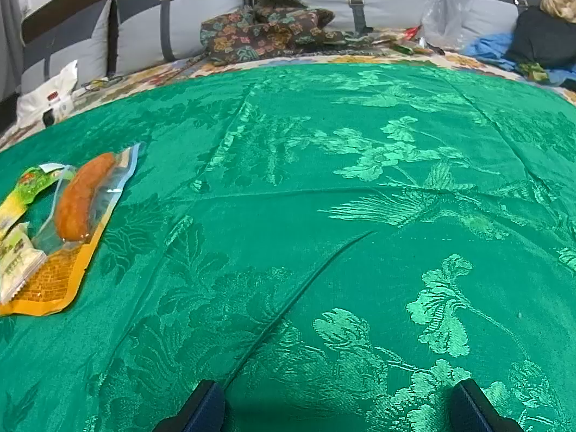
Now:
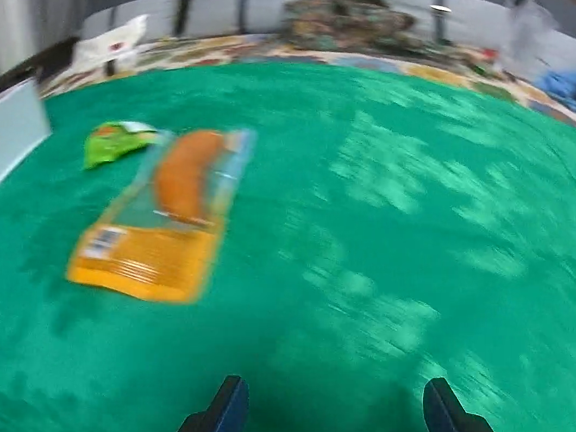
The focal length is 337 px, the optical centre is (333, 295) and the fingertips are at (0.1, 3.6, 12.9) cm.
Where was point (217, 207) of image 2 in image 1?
[99, 220]
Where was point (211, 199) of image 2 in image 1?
[95, 214]
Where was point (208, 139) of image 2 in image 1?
[103, 161]
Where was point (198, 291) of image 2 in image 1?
[75, 298]
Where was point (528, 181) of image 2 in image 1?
[429, 129]
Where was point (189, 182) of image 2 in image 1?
[79, 203]
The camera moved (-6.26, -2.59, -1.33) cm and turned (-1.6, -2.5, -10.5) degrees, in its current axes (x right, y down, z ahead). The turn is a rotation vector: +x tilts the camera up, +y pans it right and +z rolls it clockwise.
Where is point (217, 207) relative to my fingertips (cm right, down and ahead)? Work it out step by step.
Match in image 1: (99, 220)
Lens distortion: too large to triangulate
Estimated depth ≈ 20.7 cm
Right of the camera ≈ -7.6 cm
Down from the camera ≈ -5.8 cm
From the fingertips = (right, down, depth) − fingertips = (-7.6, -5.8, 20.7) − (0.1, 3.6, 12.9) = (-7.7, -9.4, 7.8) cm
Would the fingertips close on that exact spot? no
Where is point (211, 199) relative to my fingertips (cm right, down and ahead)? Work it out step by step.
Match in image 1: (95, 214)
Lens distortion: too large to triangulate
Estimated depth ≈ 20.7 cm
Right of the camera ≈ -8.1 cm
Down from the camera ≈ -6.4 cm
From the fingertips = (right, down, depth) − fingertips = (-8.1, -6.4, 20.7) − (0.1, 3.6, 12.9) = (-8.2, -10.0, 7.8) cm
Would the fingertips close on that exact spot? no
